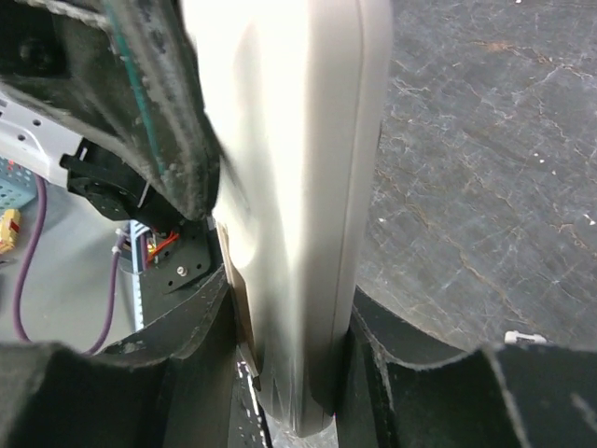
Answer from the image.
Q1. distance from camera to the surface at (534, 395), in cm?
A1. ~3.2 cm.

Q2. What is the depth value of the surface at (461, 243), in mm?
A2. ~320 mm.

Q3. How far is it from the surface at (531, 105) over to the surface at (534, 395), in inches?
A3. ~14.7 in.

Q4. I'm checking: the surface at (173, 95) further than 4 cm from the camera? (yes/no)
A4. Yes.

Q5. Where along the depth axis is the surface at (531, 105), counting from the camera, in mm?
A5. ~342 mm.

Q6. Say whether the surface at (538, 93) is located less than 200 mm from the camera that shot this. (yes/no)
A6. No.

